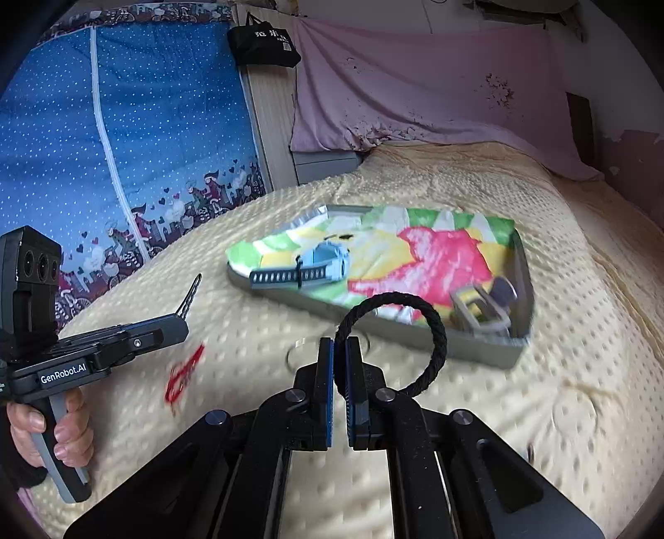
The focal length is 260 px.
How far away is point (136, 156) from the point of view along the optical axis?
25.59 inches

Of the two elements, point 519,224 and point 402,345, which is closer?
point 402,345

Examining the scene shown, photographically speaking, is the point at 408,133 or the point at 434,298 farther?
the point at 408,133

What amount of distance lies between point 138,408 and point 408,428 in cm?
26.0

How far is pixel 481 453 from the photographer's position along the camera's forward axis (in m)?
0.051

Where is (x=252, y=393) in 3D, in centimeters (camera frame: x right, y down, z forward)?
(-6.6, 9.3, 18.5)

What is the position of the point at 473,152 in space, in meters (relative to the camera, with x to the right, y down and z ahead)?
(0.609, -0.554, 0.893)

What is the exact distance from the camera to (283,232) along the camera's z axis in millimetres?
410

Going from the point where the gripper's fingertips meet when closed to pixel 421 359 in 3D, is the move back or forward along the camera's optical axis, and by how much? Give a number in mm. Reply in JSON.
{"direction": "forward", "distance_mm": 67}

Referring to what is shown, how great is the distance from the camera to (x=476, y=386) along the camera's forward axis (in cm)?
15.7

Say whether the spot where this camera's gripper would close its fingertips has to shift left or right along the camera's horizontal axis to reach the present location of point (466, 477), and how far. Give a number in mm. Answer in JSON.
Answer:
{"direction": "right", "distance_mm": 33}

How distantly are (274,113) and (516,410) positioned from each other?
1.625m

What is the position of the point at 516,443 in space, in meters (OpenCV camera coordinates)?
(0.122, 0.109, 0.110)

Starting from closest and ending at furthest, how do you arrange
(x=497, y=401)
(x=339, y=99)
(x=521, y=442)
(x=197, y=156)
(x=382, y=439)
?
(x=382, y=439)
(x=521, y=442)
(x=497, y=401)
(x=197, y=156)
(x=339, y=99)

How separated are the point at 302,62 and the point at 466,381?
188.4cm

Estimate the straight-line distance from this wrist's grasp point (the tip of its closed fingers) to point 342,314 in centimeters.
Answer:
9.9

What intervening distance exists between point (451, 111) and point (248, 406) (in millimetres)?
1577

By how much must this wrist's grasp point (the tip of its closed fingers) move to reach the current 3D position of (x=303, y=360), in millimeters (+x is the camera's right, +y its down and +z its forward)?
(-27, 34, 82)

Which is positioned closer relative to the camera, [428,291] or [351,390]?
[351,390]

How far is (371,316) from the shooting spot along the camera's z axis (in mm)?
207

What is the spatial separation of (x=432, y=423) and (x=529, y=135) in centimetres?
161.2

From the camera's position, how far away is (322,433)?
0.214ft

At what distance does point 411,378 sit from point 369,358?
41 mm

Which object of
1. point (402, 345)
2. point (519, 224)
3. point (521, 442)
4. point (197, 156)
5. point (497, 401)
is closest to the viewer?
point (521, 442)

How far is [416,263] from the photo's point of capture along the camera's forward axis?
32.2cm

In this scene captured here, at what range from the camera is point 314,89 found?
1.258 meters

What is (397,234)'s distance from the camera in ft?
1.285
